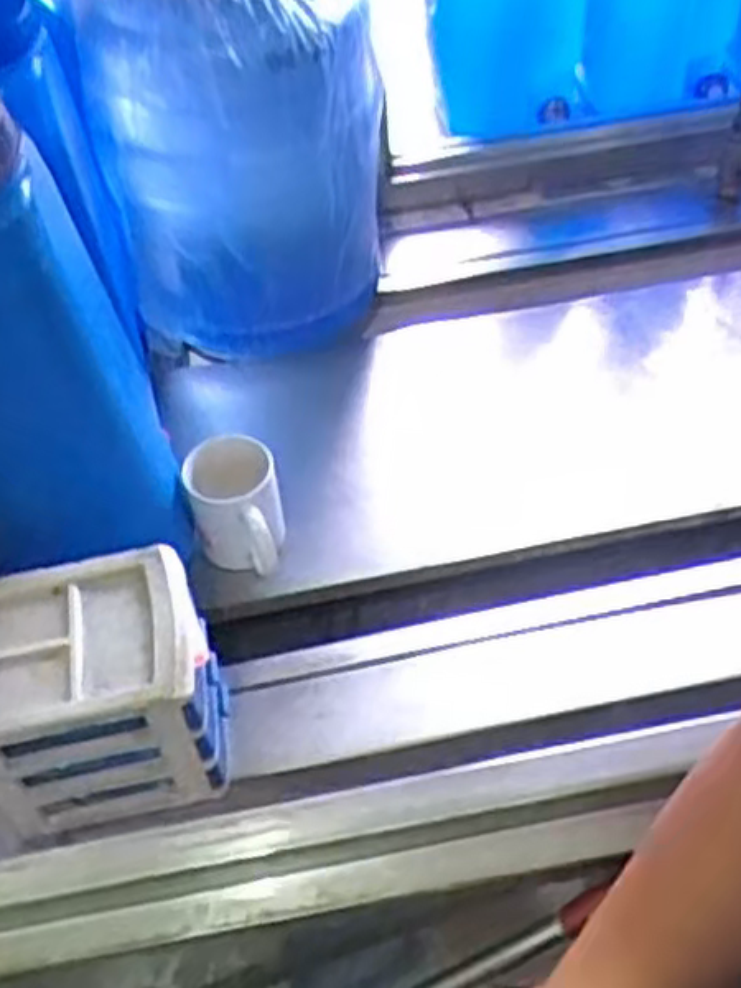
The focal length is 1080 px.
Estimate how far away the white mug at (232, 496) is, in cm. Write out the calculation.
Endpoints: (223, 434), (247, 571)
Actual size ≈ 12.3 cm
Size in pixels = √((247 - 223)² + (571 - 434)²) = 139 px
Depth = focal length · actual size / size in pixels = 1080 · 12.3 / 139 = 95.6 cm
